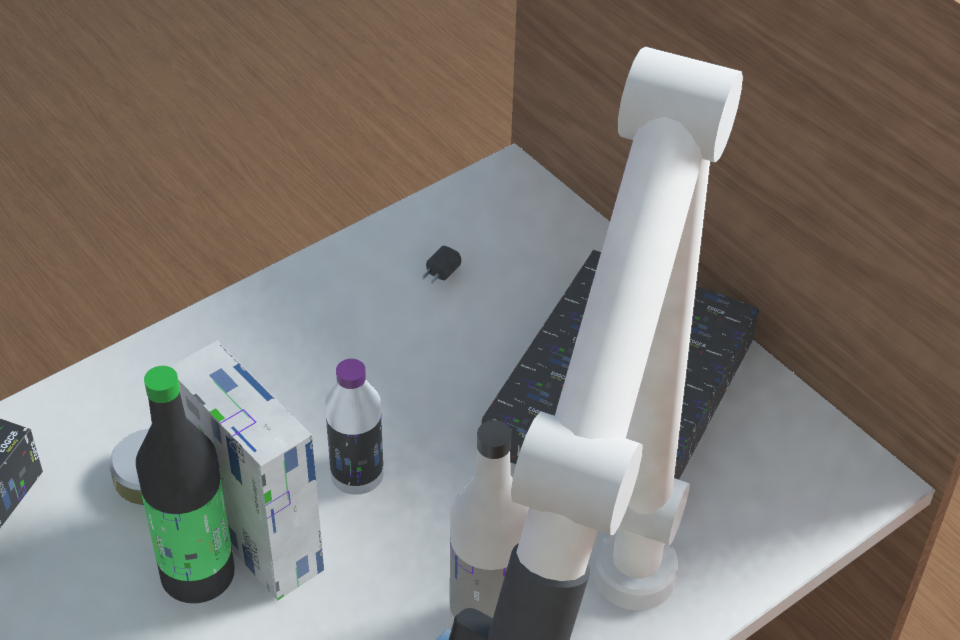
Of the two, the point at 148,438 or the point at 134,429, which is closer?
the point at 148,438

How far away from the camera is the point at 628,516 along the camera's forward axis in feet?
5.096

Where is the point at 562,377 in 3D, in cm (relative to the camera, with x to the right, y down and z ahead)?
(9.1, 6.3, 178.4)

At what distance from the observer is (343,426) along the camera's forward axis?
1.658 meters

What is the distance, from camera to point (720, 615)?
5.383 ft

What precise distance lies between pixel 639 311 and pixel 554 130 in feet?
3.325

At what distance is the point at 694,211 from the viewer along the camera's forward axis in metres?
1.187

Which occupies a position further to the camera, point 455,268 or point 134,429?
point 455,268

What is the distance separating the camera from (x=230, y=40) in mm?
3538

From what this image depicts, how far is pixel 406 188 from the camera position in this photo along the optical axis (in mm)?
3214

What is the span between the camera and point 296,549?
1610 mm

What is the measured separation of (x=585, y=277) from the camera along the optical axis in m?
1.892

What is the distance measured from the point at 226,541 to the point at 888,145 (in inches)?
29.90

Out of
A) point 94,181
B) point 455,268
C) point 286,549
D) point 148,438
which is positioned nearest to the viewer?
point 148,438

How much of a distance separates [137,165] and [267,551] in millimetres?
1806

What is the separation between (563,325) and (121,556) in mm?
547

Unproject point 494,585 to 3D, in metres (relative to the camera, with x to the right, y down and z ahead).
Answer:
(0.014, 0.248, 1.512)

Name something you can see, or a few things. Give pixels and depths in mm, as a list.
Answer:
- bottle (354,430): 1661 mm
